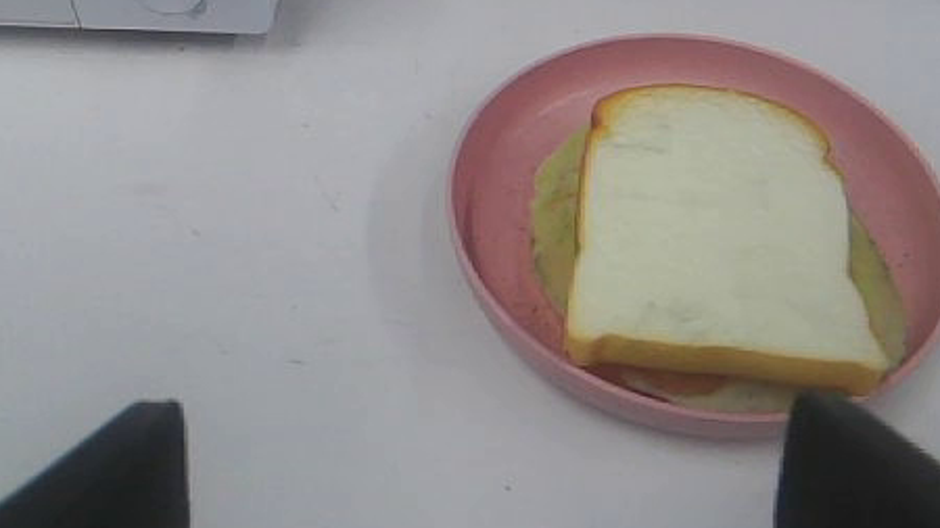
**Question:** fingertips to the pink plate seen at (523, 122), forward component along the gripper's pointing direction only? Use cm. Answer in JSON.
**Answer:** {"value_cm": 36.4}

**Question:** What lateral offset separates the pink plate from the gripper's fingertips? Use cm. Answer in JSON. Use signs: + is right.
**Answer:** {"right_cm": 2.5}

